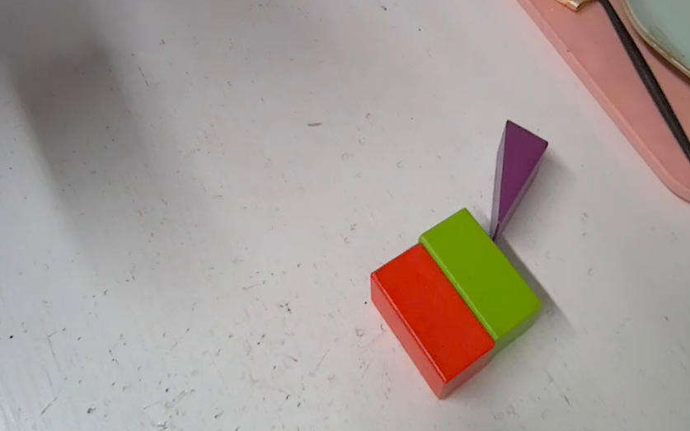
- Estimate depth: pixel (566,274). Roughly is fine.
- 11 inches.
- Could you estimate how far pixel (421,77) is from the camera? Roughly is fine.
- 14 inches.
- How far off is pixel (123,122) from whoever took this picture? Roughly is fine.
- 14 inches.
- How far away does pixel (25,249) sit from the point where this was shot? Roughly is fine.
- 12 inches.
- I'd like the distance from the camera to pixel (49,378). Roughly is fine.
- 11 inches.
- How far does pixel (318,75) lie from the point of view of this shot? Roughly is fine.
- 14 inches.
